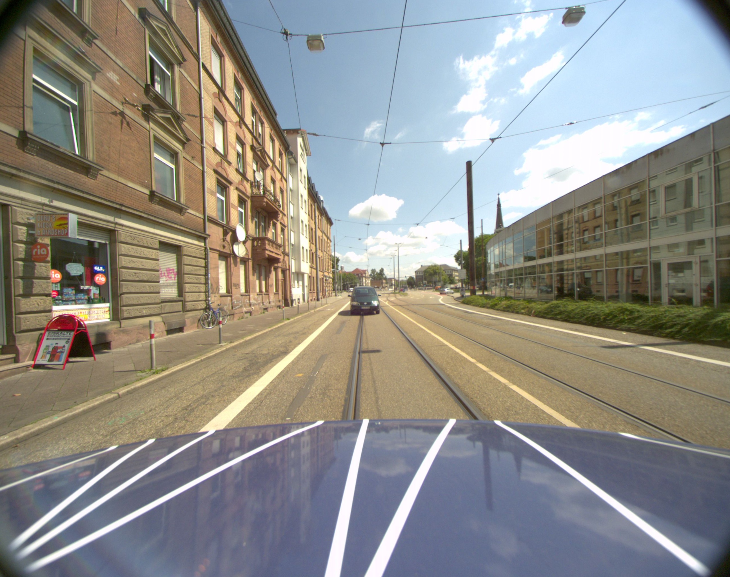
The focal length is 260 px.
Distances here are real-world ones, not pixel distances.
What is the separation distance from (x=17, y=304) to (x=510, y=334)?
39.5 ft

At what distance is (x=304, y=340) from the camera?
889 centimetres

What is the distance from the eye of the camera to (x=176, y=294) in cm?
969

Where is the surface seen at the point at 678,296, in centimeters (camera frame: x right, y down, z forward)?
(1917, 32, 1577)

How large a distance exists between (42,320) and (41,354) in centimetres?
74

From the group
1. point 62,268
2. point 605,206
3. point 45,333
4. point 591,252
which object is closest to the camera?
point 45,333

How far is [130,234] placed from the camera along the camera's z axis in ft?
25.0

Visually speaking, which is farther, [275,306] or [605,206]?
[275,306]

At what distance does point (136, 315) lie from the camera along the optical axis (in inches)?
304

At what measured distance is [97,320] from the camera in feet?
22.6

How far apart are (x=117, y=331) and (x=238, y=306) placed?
22.5 feet

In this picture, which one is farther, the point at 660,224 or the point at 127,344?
the point at 660,224

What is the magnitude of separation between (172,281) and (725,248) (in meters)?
21.2

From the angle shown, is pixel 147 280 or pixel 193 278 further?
pixel 193 278

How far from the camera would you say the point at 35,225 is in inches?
206

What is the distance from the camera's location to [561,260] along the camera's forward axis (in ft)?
55.8

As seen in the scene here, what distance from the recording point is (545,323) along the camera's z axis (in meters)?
10.3

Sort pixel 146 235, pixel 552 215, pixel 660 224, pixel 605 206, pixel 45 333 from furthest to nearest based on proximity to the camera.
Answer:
pixel 552 215 > pixel 605 206 > pixel 660 224 > pixel 146 235 > pixel 45 333

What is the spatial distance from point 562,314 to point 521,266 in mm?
13668

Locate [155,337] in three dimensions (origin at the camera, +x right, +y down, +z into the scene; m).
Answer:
(-6.90, 1.52, 8.39)

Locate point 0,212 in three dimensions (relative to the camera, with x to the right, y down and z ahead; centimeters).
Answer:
(-712, -154, 498)

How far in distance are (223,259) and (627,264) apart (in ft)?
69.4

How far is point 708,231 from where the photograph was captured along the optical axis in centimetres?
962
